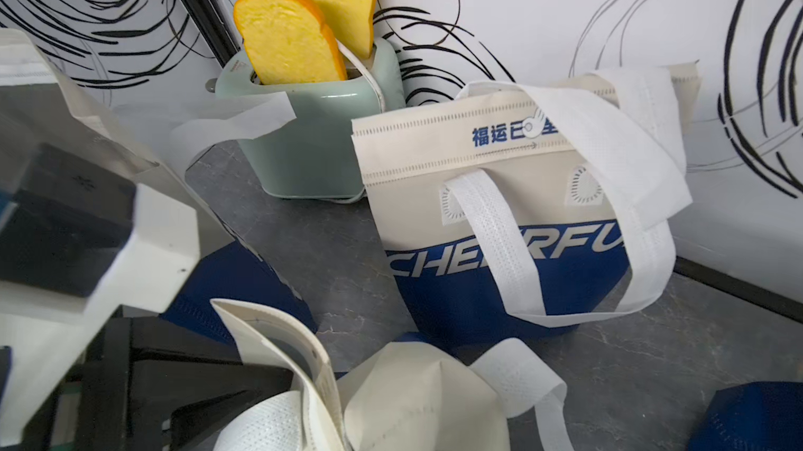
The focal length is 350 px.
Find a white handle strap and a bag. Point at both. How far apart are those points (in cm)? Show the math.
White handle strap: pixel (261, 439), depth ≈ 17.8 cm
Bag: pixel (515, 181), depth ≈ 23.4 cm
Gap across the image ≈ 19.4 cm
Depth gap = 23.4 - 17.8 = 5.6 cm
Straight-line distance = sqrt(gap across the image^2 + depth gap^2) = sqrt(19.4^2 + 5.6^2) = 20.2 cm
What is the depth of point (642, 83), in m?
0.175
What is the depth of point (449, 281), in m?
0.285
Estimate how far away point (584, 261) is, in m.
0.286
